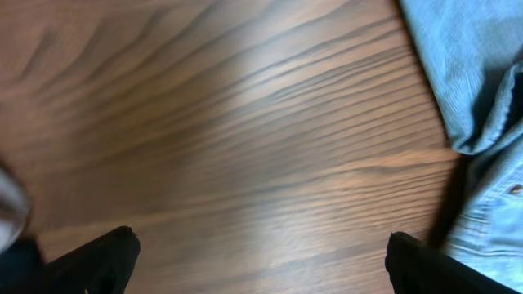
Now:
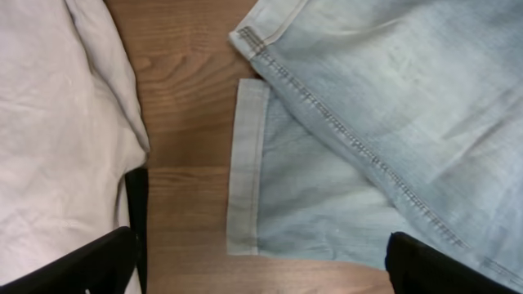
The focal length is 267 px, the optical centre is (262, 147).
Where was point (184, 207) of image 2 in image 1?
hidden
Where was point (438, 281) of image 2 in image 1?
on the gripper
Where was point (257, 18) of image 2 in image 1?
out of view
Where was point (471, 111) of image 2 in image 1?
out of view
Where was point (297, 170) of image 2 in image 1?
[285, 195]
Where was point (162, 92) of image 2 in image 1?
[22, 104]
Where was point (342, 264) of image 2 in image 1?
out of view
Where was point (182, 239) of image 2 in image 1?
out of view
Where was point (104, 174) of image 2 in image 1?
out of view
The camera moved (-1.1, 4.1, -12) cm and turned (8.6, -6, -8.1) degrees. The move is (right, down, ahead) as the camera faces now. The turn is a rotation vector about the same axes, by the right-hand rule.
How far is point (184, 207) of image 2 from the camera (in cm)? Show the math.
In image 1: hidden, so can't triangulate
Estimated depth ~ 30.9 cm
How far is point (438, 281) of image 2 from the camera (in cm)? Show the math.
In image 1: it moves with the camera, so can't triangulate
Estimated depth ~ 6.9 cm
